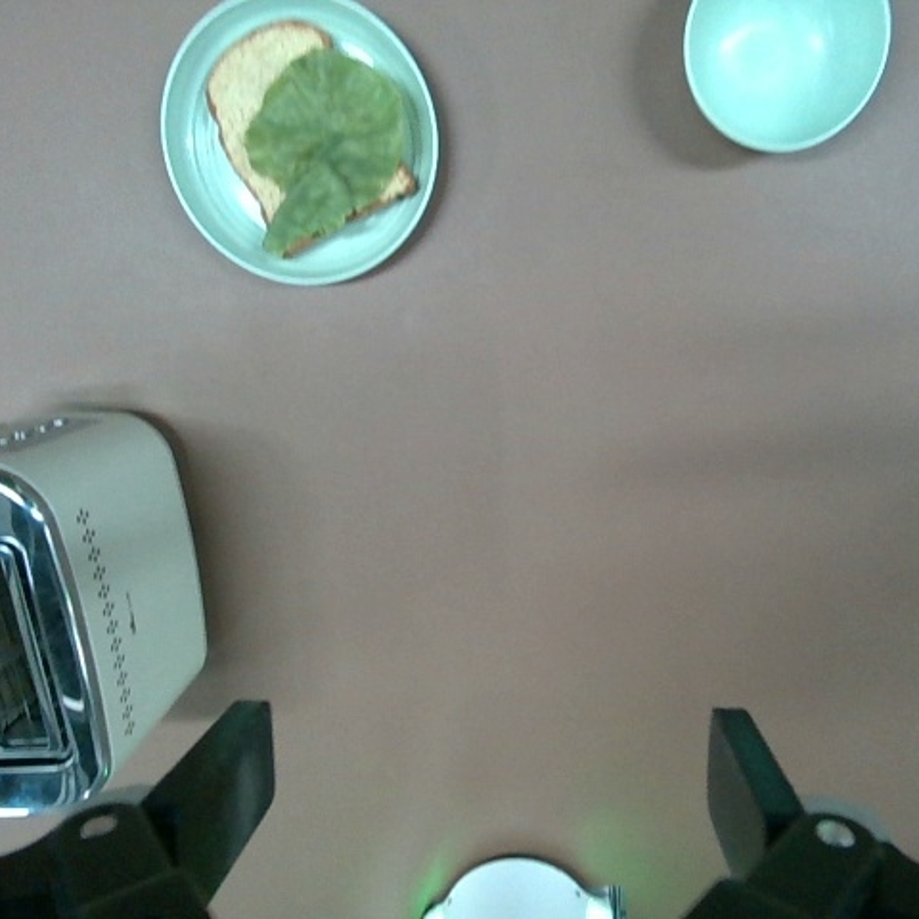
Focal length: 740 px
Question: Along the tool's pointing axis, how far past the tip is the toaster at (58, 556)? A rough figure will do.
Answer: 29 centimeters

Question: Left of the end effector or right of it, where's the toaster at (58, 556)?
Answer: left

